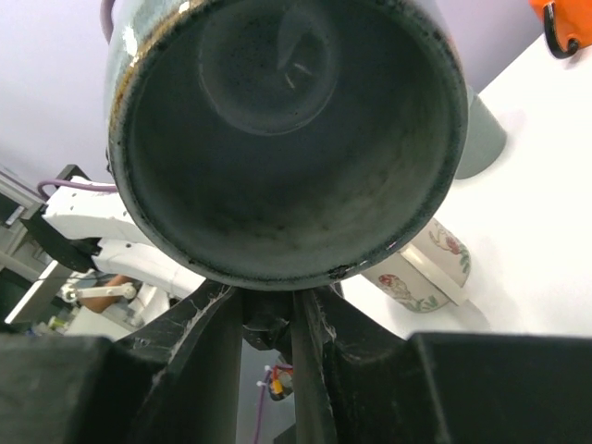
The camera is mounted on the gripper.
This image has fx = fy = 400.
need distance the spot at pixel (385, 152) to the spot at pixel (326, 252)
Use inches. 1.3 inches
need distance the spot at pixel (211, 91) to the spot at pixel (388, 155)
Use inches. 2.3 inches
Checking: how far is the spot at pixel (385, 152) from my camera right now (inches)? 4.5 inches
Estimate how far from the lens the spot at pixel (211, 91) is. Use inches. 4.8 inches
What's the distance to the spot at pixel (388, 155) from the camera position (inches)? 4.5 inches
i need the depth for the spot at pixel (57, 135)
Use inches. 27.6 inches
